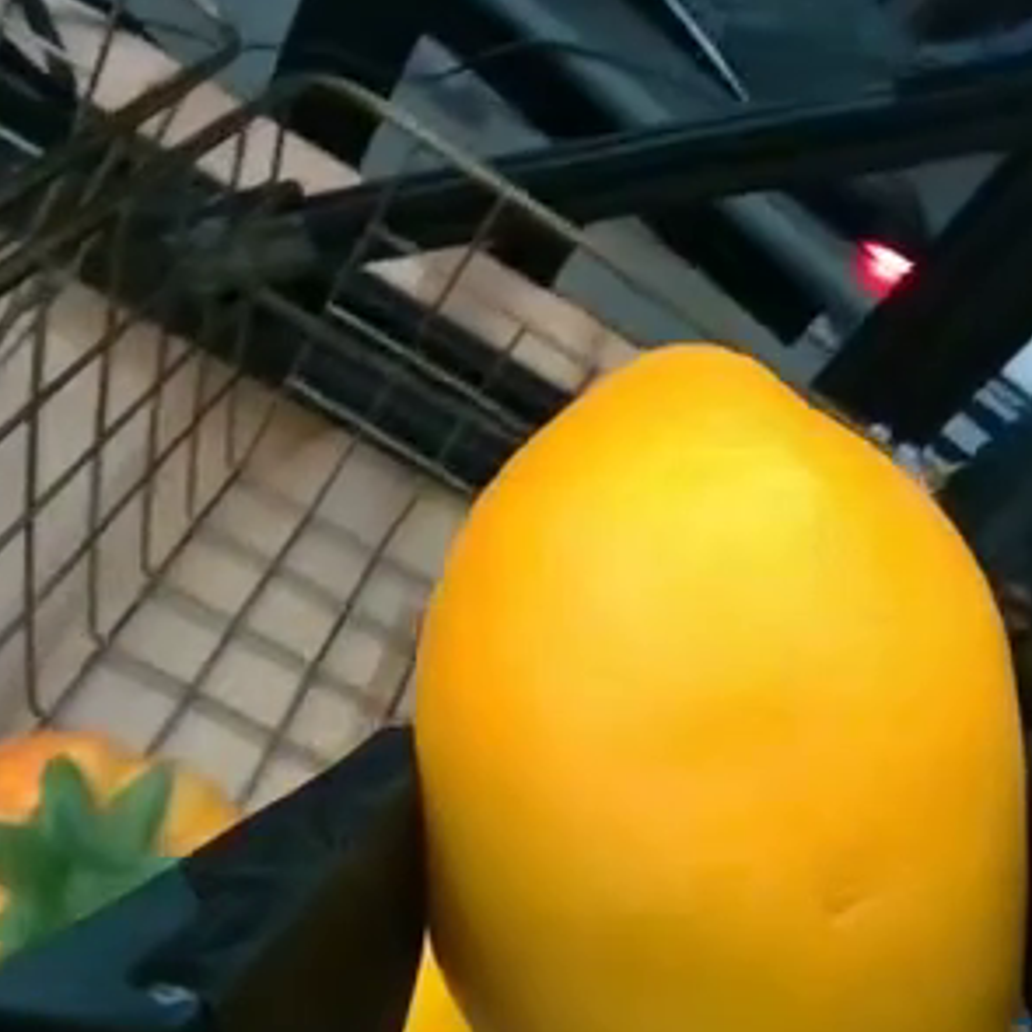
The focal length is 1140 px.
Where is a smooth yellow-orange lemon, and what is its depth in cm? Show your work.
Pixel: (718, 711)
Endpoints: (425, 780), (1019, 780)
Span in pixels = 1019 - 425 = 594 px
Real span ~ 5.0 cm
Depth = focal length * real span / span in pixels = 1140 * 5.0 / 594 = 9.6 cm
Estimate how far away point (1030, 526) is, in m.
1.018
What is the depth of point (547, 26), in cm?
64.3
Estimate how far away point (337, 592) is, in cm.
34.5
